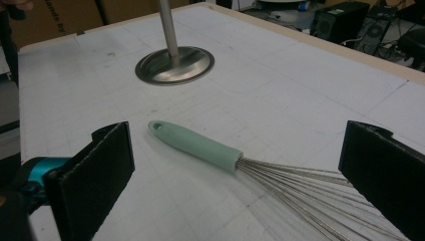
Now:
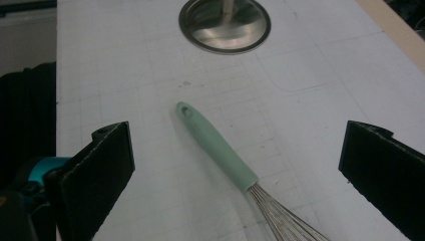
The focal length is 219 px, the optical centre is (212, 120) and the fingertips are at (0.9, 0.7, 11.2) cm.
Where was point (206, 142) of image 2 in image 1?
[184, 140]
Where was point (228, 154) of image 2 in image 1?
[206, 142]
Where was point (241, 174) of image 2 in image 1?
[224, 154]
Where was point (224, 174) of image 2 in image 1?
[210, 168]
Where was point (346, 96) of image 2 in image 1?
[293, 83]
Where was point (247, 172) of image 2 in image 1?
[228, 150]
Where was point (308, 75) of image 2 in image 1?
[256, 79]
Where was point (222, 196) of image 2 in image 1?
[215, 187]
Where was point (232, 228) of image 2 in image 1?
[235, 212]
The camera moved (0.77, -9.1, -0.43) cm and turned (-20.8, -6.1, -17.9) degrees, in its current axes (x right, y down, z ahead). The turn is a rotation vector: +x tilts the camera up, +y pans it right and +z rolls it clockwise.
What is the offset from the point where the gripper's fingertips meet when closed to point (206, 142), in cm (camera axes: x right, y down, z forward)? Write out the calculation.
Same point in image 1: (184, 140)
Lens distortion: small
With the camera's turn undone = (184, 140) rotated by (20.8, 6.1, 17.9) degrees = (215, 54)
Parallax in y = 54 - 142 = -88 px
Pixels from centre = 54 - 120 = -66 px
Depth = (focal length * move down - pixels from centre * move ahead) / parallax = (219 * (-9.1) - (-66) * (-0.43)) / (-88) = (-1992.9 - 28.38) / (-88) = -2021.28 / (-88) = 23.0 cm
Right of the camera = (x - centre x) * depth / focal length = (206 - 212) * 23.0 / 219 = -0.6 cm
Down from the camera = (y - centre y) * depth / focal length = (142 - 120) * 23.0 / 219 = 2.3 cm
Offset = (right, down, depth) - fingertips = (-0.6, 2.3, 23.0) - (0.9, 0.7, 11.2) = (-1.5, 1.6, 11.8) cm
Would closing now pinch that exact spot? no
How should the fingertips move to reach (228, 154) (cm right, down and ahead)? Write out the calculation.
Same point in image 1: (206, 142)
Lens distortion: small
With the camera's turn undone = (206, 142) rotated by (20.8, 6.1, 17.9) degrees = (235, 63)
Parallax in y = 63 - 154 = -91 px
Pixels from centre = 63 - 120 = -57 px
Depth = (focal length * move down - pixels from centre * move ahead) / parallax = (219 * (-9.1) - (-57) * (-0.43)) / (-91) = (-1992.9 - 24.51) / (-91) = -2017.41 / (-91) = 22.2 cm
Right of the camera = (x - centre x) * depth / focal length = (228 - 212) * 22.2 / 219 = 1.6 cm
Down from the camera = (y - centre y) * depth / focal length = (154 - 120) * 22.2 / 219 = 3.4 cm
Offset = (right, down, depth) - fingertips = (1.6, 3.4, 22.2) - (0.9, 0.7, 11.2) = (0.7, 2.7, 11.0) cm
Would closing now pinch that exact spot? no
